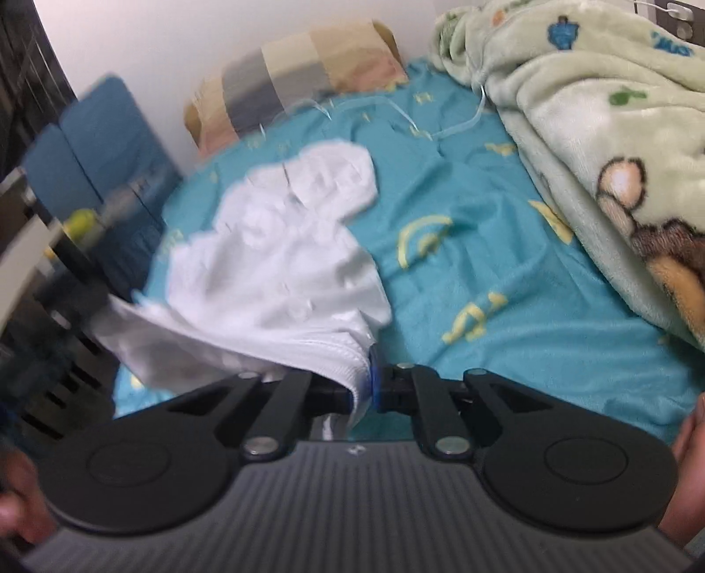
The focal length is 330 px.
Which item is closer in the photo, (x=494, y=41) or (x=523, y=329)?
(x=523, y=329)

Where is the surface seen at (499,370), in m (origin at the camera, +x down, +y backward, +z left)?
(0.070, -0.217, -0.103)

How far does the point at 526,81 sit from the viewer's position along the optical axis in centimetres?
31.2

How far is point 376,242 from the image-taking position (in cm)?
33.5

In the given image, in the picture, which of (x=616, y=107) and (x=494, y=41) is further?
(x=494, y=41)

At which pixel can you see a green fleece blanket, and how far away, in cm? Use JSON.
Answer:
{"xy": [595, 146], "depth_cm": 20.2}

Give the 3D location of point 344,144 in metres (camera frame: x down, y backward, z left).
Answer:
(-0.223, -0.533, 0.024)

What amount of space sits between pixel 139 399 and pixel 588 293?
0.488 meters

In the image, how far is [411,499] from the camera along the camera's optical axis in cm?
4.2

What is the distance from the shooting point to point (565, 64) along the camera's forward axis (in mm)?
254

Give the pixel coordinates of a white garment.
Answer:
[281, 265]

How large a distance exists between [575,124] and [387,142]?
1.307 ft

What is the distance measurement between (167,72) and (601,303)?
1.521 m

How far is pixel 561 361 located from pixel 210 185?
780 mm

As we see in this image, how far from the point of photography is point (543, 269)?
0.796ft

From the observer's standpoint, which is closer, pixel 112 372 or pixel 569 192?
pixel 569 192

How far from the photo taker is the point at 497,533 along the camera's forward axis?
3.3 cm

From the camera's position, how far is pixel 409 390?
0.092m

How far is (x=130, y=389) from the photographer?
13.29 inches
